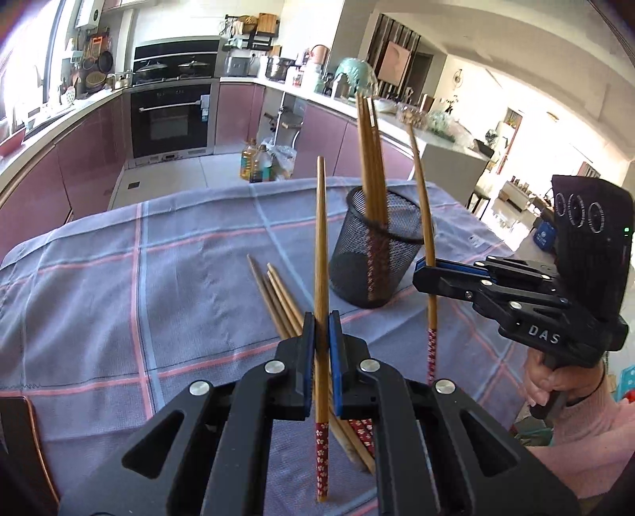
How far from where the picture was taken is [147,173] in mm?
1614

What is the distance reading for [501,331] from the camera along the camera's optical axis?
0.103 metres

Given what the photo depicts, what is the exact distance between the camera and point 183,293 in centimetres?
20.3

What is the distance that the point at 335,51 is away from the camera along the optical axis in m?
1.286

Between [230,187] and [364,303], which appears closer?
[364,303]

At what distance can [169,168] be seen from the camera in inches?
68.41

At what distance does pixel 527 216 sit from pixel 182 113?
5.434 m

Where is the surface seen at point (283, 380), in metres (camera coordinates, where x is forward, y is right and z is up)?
(0.075, -0.012, -0.042)

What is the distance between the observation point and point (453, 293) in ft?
0.444

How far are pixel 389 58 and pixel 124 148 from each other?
11.287 ft

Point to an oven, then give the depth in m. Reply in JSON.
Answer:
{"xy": [171, 119], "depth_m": 1.580}

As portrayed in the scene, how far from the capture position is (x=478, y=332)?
246mm

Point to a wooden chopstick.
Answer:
(320, 246)

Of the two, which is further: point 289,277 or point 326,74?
point 326,74

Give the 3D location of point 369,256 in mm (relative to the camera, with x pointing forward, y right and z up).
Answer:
(213, 44, 1)

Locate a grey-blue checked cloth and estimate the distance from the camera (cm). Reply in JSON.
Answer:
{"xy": [119, 285], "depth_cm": 18.3}

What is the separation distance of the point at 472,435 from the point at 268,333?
0.178 metres

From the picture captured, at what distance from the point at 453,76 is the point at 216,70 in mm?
4091

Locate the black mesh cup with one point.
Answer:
(376, 262)

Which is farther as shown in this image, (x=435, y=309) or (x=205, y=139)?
(x=205, y=139)

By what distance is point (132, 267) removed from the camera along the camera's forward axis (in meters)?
0.204
